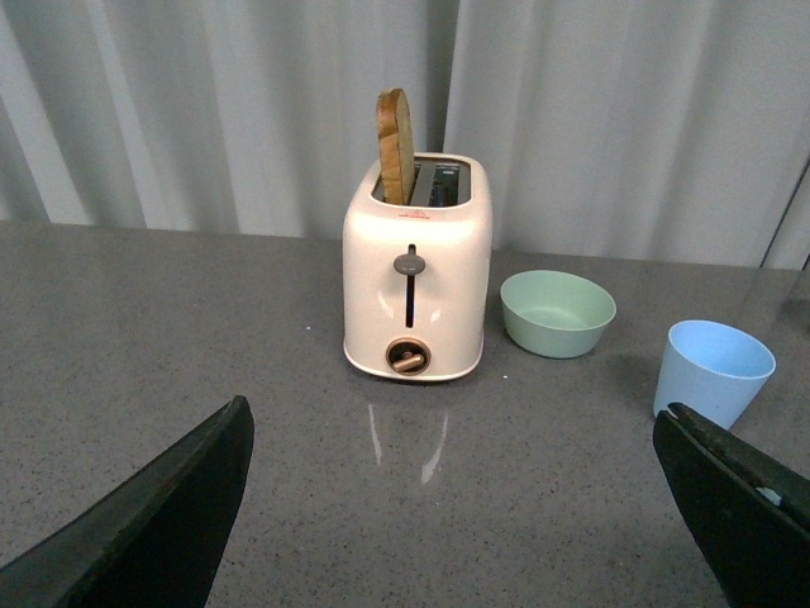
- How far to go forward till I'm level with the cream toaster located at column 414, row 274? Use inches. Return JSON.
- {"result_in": 10.5}
